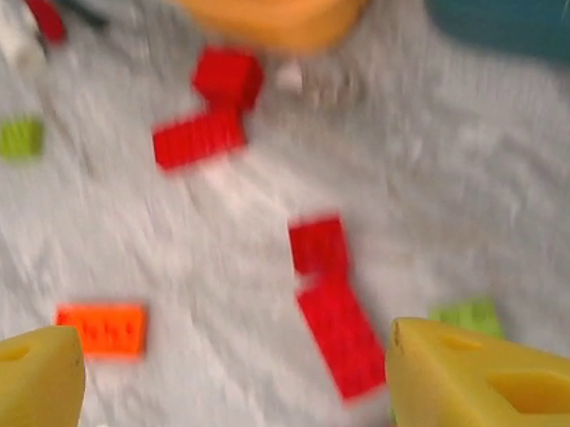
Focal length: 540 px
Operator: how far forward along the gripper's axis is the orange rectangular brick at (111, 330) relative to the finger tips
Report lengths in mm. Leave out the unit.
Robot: 190
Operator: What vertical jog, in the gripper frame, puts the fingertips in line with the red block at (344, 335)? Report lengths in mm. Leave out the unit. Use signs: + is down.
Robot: 145
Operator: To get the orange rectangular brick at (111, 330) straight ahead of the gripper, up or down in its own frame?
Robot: down
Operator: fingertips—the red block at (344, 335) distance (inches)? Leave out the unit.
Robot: 9
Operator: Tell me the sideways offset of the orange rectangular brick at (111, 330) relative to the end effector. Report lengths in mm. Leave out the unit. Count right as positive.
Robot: -75
